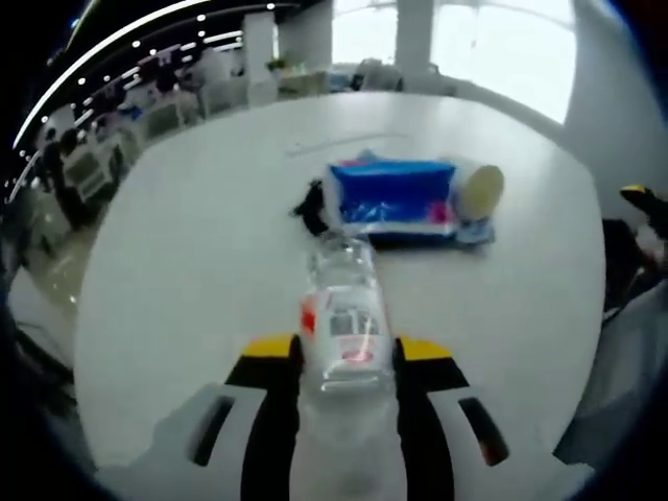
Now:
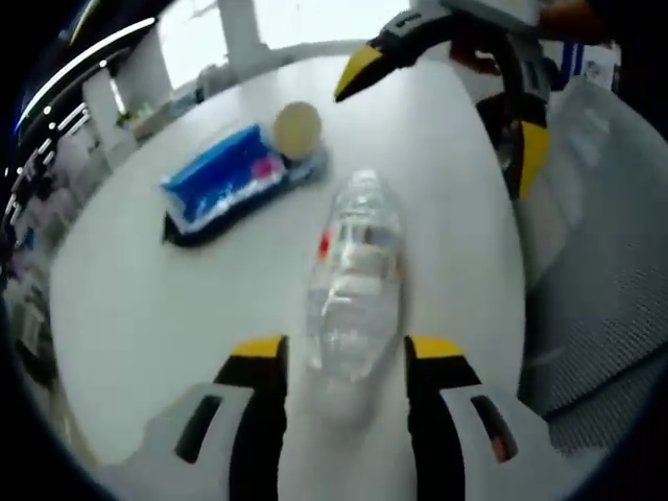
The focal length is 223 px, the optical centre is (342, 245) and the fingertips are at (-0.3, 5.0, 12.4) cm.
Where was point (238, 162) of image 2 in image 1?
[415, 190]
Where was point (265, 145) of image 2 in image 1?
[450, 190]
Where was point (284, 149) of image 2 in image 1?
[466, 205]
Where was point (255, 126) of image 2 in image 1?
[451, 167]
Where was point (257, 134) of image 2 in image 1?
[448, 174]
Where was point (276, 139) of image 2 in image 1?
[464, 191]
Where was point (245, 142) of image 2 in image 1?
[433, 176]
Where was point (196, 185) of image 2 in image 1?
[365, 186]
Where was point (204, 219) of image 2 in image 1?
[360, 227]
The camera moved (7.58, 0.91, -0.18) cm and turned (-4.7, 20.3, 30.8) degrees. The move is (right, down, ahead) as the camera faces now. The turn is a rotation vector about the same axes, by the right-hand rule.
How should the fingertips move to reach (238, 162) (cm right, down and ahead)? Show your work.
In image 1: (415, 190)
Lens distortion: too large to triangulate
Estimated depth ≈ 21.6 cm
Right of the camera ≈ -11.6 cm
Down from the camera ≈ -9.3 cm
Offset = (right, down, depth) - fingertips = (-11.6, -9.3, 21.6) - (-0.3, 5.0, 12.4) = (-11.3, -14.3, 9.2) cm
Between the fingers? no
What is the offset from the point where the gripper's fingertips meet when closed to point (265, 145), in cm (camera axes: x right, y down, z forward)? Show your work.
In image 1: (450, 190)
Lens distortion: too large to triangulate
Estimated depth ≈ 22.3 cm
Right of the camera ≈ -8.8 cm
Down from the camera ≈ -11.3 cm
Offset = (right, down, depth) - fingertips = (-8.8, -11.3, 22.3) - (-0.3, 5.0, 12.4) = (-8.5, -16.3, 9.9) cm
Between the fingers? no
